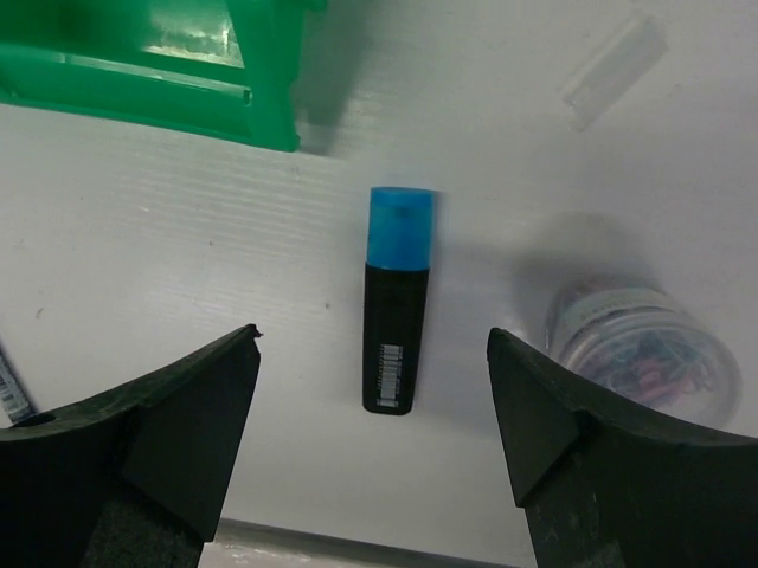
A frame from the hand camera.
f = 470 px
(1) How wide is the blue-capped black marker, so I know how far to open the claw, in centimeters? Answer in a sentence.
Solution: To grasp the blue-capped black marker, the gripper must open about 2.5 centimeters.
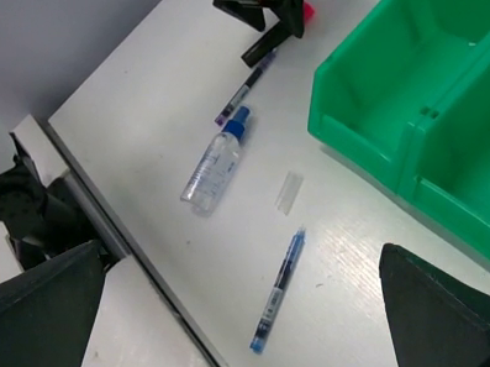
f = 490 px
(2) How wide is the bottle near column 216, row 167, so I know how far to open the claw, in centimeters? Answer in a sentence.
Solution: To grasp the bottle near column 216, row 167, the gripper must open about 3.7 centimeters.
